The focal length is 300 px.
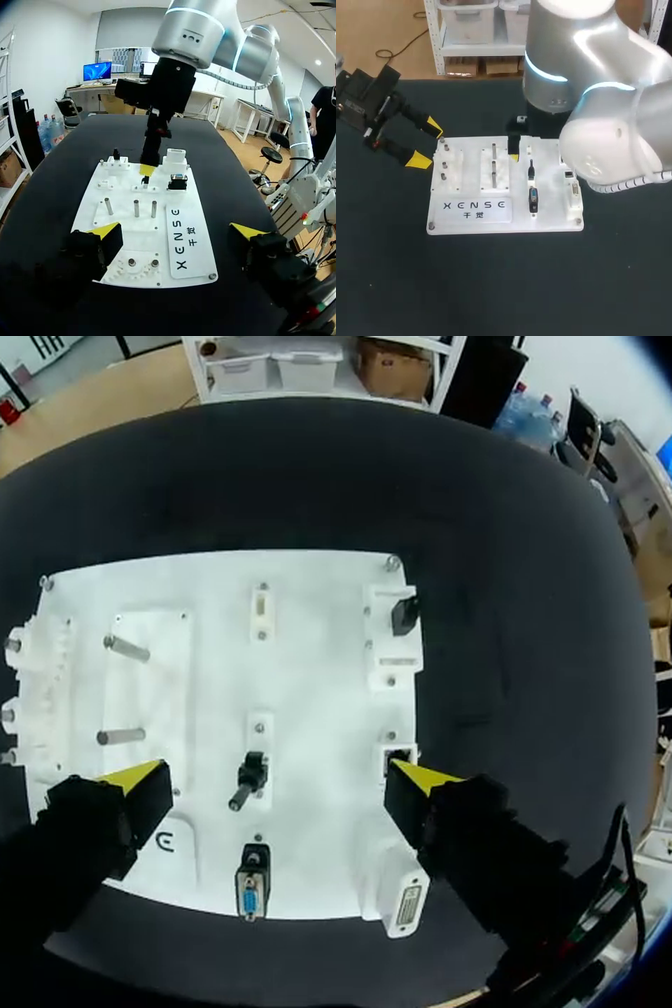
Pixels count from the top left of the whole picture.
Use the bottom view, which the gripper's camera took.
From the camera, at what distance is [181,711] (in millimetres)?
161

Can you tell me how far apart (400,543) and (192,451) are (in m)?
0.21

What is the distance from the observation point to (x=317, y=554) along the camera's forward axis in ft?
0.62

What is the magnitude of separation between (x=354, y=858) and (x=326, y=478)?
0.28 meters

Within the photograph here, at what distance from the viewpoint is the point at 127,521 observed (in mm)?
183

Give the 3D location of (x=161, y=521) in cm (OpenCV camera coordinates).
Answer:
(-13.2, -11.9, 18.7)

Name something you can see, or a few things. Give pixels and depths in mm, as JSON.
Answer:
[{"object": "flat white plastic board", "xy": [308, 598], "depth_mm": 185}, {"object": "smaller black plug", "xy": [247, 778], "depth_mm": 129}, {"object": "white multi-pin plug", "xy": [403, 901], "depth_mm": 109}]

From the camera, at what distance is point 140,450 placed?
0.20 m

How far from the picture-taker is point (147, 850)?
0.483ft

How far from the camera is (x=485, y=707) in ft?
0.64

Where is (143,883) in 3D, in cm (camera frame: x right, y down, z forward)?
(-12.8, 15.4, 14.3)

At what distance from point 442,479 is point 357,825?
28.5cm

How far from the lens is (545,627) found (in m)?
0.21

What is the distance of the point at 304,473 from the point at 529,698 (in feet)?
0.82

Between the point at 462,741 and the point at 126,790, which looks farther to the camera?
the point at 462,741

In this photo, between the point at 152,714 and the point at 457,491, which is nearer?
the point at 152,714

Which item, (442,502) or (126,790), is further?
(442,502)

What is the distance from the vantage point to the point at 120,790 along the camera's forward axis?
0.06 m
